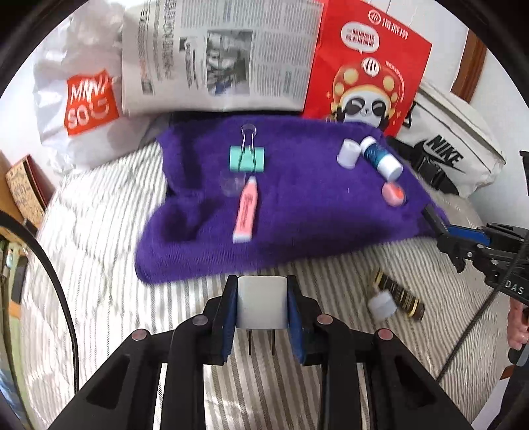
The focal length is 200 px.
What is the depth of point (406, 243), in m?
0.203
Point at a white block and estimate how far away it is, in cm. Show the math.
Position in the image: (261, 296)
Endpoints: (237, 302), (286, 302)
Size in pixels = 286 − 237 = 49 px
Actual size ≈ 2.5 cm
Distance = focal length × actual size ÷ size in pixels = 200 × 2.5 ÷ 49 = 10.2 cm
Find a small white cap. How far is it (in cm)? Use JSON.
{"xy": [349, 151], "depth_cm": 25.1}
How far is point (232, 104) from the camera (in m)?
0.234
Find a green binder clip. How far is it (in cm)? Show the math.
Position in the image: (245, 158)
Endpoints: (230, 147), (264, 148)
Size in pixels = √((264 − 230)² + (148 − 147)²) = 34 px
Actual size ≈ 4.0 cm
Distance = focal length × actual size ÷ size in pixels = 200 × 4.0 ÷ 34 = 23.5 cm
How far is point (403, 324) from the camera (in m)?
0.147
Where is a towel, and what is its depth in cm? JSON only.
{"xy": [316, 208], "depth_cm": 21.3}
